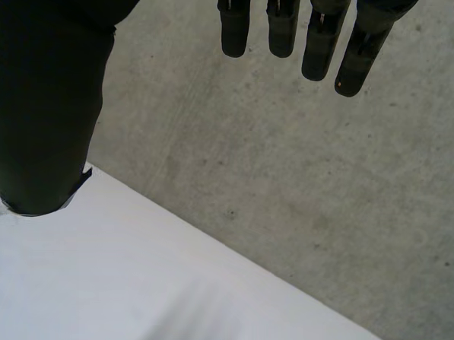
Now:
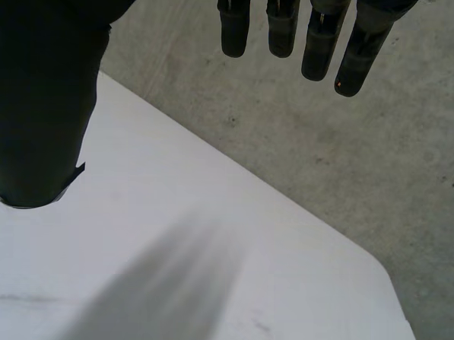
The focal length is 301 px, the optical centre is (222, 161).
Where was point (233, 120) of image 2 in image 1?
[232, 213]
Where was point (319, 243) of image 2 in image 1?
[328, 336]
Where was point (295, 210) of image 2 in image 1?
[300, 299]
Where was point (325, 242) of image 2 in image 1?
[334, 333]
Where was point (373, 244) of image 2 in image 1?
[382, 328]
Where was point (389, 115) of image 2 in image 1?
[375, 202]
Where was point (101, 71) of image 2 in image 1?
[105, 173]
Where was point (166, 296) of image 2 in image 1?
out of view
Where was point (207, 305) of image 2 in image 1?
out of view
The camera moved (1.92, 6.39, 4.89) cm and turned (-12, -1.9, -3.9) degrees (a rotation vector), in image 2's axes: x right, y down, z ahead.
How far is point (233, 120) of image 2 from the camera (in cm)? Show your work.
Same point in image 1: (232, 213)
Lens distortion: small
With the camera's turn undone = (232, 213) rotated by (12, 1.9, 3.9) degrees = (240, 150)
Parallax in y = 150 - 120 = 30 px
Pixels from centre = 150 - 161 = -11 px
Depth = (focal length * move down - pixels from centre * move ahead) / parallax = (301 * 6.39 - (-11) * 4.89) / 30 = (1923.39 - (-53.79)) / 30 = 1977.18 / 30 = 65.9 cm
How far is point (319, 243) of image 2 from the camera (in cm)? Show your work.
Same point in image 1: (328, 336)
Lens distortion: small
With the camera's turn undone = (328, 336) rotated by (12, 1.9, 3.9) degrees = (320, 268)
Parallax in y = 268 - 243 = 25 px
Pixels from centre = 268 - 161 = 107 px
Depth = (focal length * move down - pixels from centre * move ahead) / parallax = (301 * 6.39 - 107 * 4.89) / 25 = (1923.39 - 523.23) / 25 = 1400.16 / 25 = 56.0 cm
